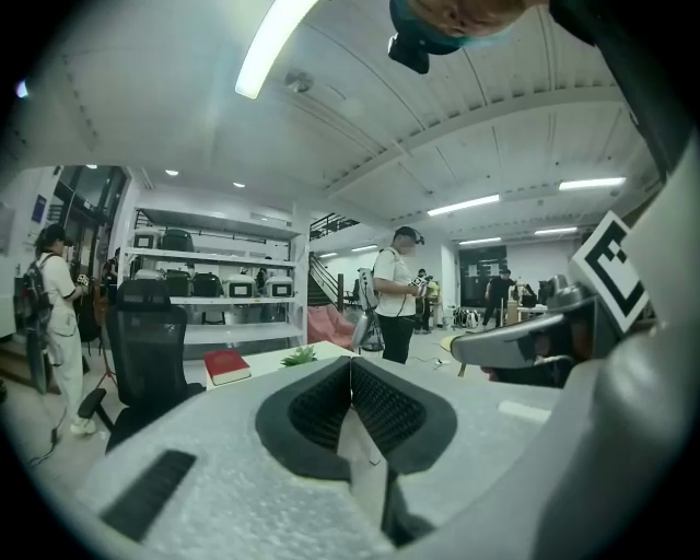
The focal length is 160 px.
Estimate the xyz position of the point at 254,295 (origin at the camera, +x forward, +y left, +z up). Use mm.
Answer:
(1608, 1025, -210)

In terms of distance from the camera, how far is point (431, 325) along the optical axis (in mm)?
4332

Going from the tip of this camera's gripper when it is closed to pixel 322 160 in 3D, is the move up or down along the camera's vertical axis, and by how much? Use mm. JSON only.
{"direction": "up", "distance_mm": 1705}

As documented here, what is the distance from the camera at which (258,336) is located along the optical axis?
1.652 metres

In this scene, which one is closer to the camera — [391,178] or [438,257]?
[391,178]

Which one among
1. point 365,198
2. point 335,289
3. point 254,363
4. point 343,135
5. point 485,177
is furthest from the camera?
point 335,289

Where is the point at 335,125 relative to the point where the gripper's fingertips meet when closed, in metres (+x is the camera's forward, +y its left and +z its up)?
(1.333, 0.178, 1.722)

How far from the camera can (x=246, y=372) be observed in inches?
24.23

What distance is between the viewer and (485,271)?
15.621 feet

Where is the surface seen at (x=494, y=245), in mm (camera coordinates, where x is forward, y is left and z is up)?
(4516, -4889, 1041)

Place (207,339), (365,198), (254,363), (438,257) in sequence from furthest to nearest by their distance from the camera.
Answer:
(438,257)
(365,198)
(207,339)
(254,363)

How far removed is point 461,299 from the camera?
5.303 metres

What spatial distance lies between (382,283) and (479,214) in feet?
12.586

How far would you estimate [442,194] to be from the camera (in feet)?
8.867

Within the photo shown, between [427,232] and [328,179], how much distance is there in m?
3.446

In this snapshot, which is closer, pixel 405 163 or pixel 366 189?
pixel 405 163

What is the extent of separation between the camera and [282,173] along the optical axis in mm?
2283

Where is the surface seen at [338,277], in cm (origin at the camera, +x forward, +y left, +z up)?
(558.7, 41.4, -3.5)

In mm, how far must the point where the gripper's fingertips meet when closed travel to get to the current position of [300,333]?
2076

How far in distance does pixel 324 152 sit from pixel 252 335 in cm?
246.0

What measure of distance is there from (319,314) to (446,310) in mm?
3701

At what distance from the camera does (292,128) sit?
4.799 feet

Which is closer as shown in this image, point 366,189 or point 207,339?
point 207,339

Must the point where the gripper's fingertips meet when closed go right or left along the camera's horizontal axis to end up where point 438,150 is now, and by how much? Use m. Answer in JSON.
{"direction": "right", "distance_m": 1.117}

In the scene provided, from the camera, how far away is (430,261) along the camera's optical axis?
15.163 feet

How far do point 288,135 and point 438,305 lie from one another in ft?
16.027

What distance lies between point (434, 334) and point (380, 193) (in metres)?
3.573
